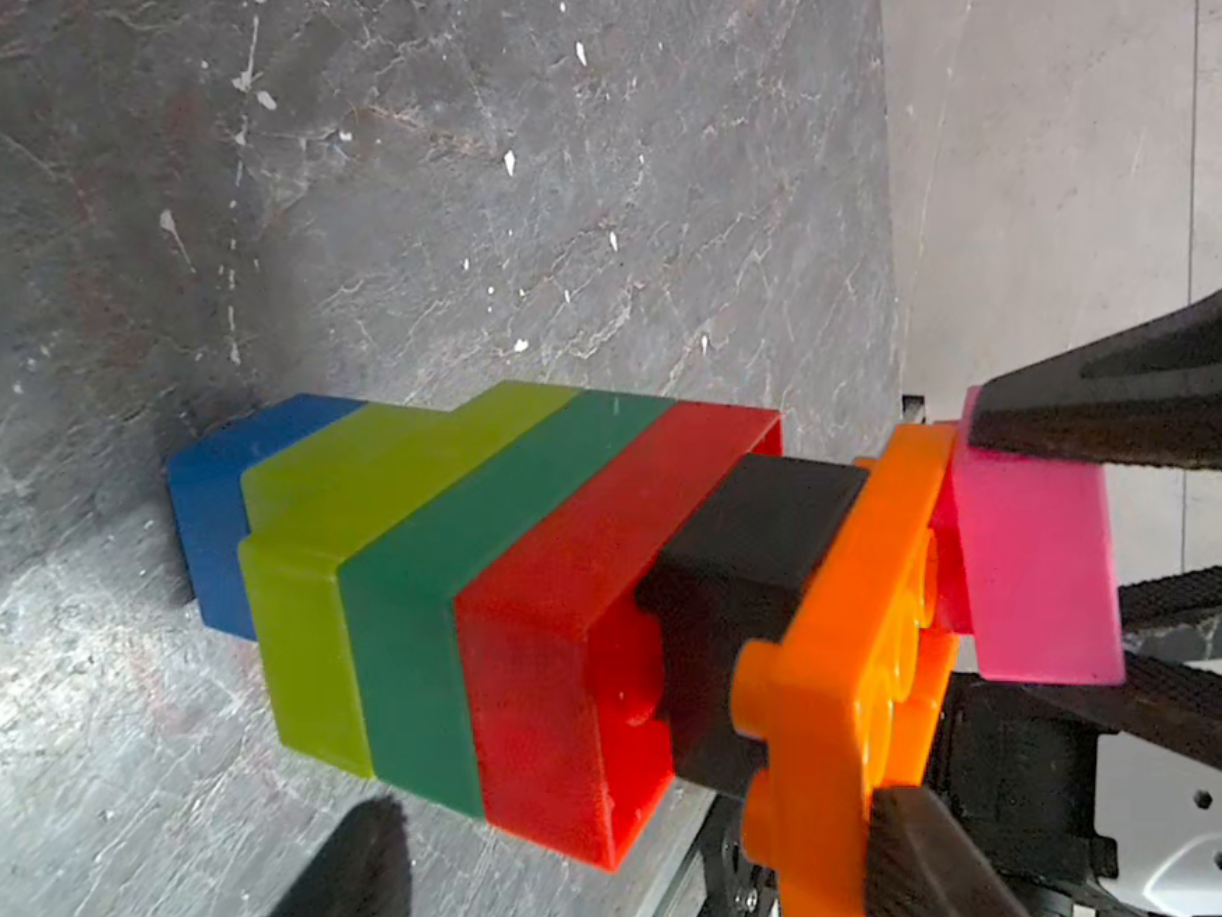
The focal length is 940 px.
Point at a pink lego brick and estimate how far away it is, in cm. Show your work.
Location: (1034, 524)
Opposite edges: (1030, 457), (1030, 681)
Size in the image = 681 - 457 = 224 px
Real size ≈ 3.0 cm
Distance from the camera = focal length * real size / size in the image = 940 * 3.0 / 224 = 12.6 cm
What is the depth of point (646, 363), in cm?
32.4
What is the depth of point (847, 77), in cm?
53.3
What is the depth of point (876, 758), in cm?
9.6
